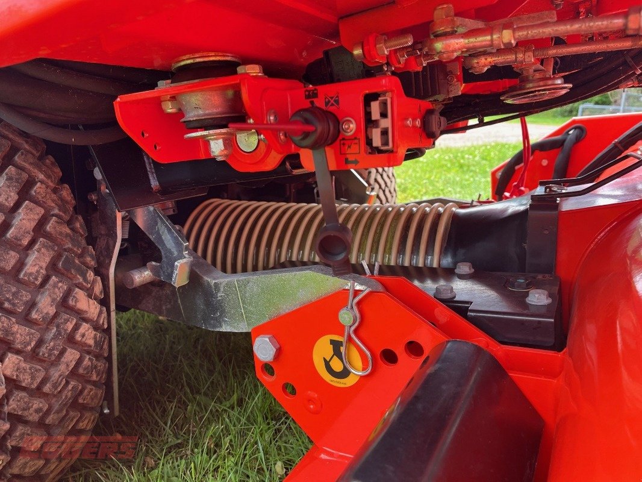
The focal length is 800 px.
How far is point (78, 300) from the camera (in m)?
0.890
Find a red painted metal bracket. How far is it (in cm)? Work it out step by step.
Position in the image: (281, 105)
Opposite edges: (117, 117), (422, 120)
Size in the image = √((422 − 117)² + (120 − 117)²) = 305 px
Actual size ≈ 30.0 cm
Distance = focal length × actual size / size in the image = 800 × 30.0 / 305 = 78.7 cm
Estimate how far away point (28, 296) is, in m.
0.841
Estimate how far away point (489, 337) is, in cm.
76.4
